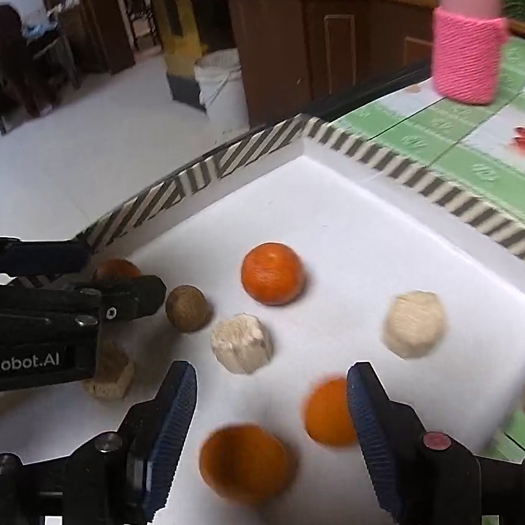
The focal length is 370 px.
If you measured both the brown fruit at pixel (186, 306) and the orange at pixel (274, 276), which would turn out narrower?
A) the brown fruit
B) the orange
Answer: A
Should the beige chunk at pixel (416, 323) be slid right or left to be centred horizontally, assuming the camera doesn't move?
A) left
B) right
Answer: A
Going from the brown fruit at pixel (186, 306) to the orange at pixel (274, 276), what are the camera-frame left/right, up/down and forward/back distances?
A) 0.044 m to the right, 0.015 m up, 0.000 m back
B) 0.044 m to the left, 0.015 m up, 0.000 m back
Answer: A
